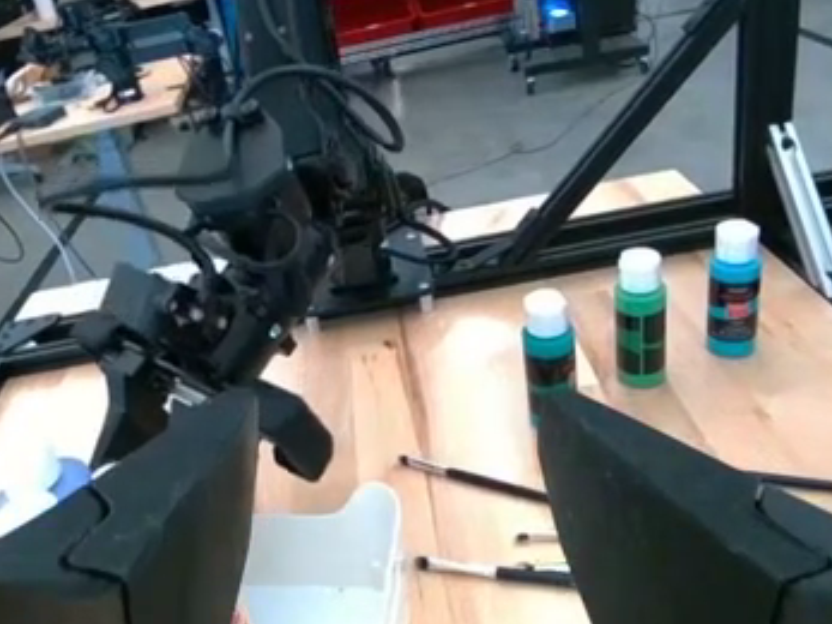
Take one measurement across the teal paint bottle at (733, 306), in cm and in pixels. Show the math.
Real size ≈ 10.2 cm
Edges: (733, 219), (733, 356)
Size in the image = 356 - 219 = 137 px
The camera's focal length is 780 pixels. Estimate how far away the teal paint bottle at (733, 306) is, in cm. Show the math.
Depth = focal length · real size / size in the image = 780 · 10.2 / 137 = 58.1 cm
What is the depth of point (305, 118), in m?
0.504
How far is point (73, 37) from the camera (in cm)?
199.5
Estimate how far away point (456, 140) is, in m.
3.507
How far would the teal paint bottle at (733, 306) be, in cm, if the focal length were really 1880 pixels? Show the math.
Depth = focal length · real size / size in the image = 1880 · 10.2 / 137 = 140.0 cm
